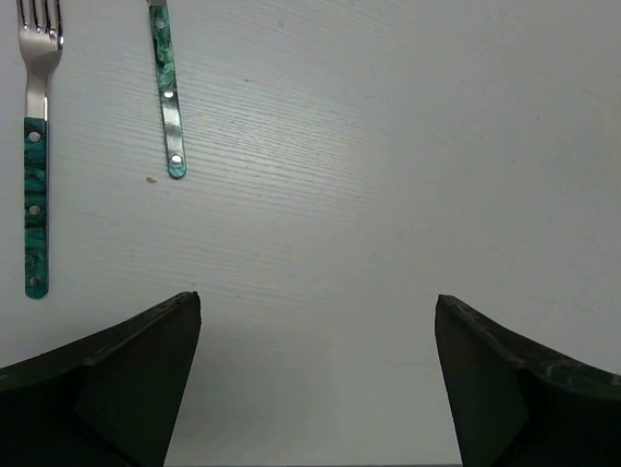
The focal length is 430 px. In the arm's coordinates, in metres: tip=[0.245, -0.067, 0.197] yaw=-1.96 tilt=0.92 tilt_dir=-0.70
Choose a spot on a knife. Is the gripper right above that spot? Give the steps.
Knife: pixel (160, 28)
Going straight down, the gripper lands at: (233, 271)
Offset right in the picture ≈ -0.051 m
Offset up in the picture ≈ 0.168 m
Picture right, in the arm's axes = (cos(yaw), sin(yaw)) = (cos(-1.96), sin(-1.96)) = (-0.379, -0.925)
Picture up, in the arm's axes = (-sin(yaw), cos(yaw)) = (0.925, -0.379)
Move = offset right × picture right + offset up × picture up = -0.051 × (-0.379, -0.925) + 0.168 × (0.925, -0.379) = (0.175, -0.016) m
Target = tip + move = (0.245, -0.067) + (0.175, -0.016) = (0.420, -0.083) m
Distance to move = √(0.175² + (-0.016)²) = 0.176 m
Lined up (within 0.02 m)? 0.176 ≥ 0.02, so no
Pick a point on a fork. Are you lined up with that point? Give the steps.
Fork: pixel (41, 52)
Going straight down, the gripper lands at: (233, 271)
Offset right in the picture ≈ -0.123 m
Offset up in the picture ≈ 0.144 m
Picture right, in the arm's axes = (cos(yaw), sin(yaw)) = (cos(-1.96), sin(-1.96)) = (-0.379, -0.925)
Picture up, in the arm's axes = (-sin(yaw), cos(yaw)) = (0.925, -0.379)
Move = offset right × picture right + offset up × picture up = -0.123 × (-0.379, -0.925) + 0.144 × (0.925, -0.379) = (0.180, 0.059) m
Target = tip + move = (0.245, -0.067) + (0.180, 0.059) = (0.425, -0.008) m
Distance to move = √(0.180² + 0.059²) = 0.189 m
Lined up (within 0.02 m)? 0.189 ≥ 0.02, so no
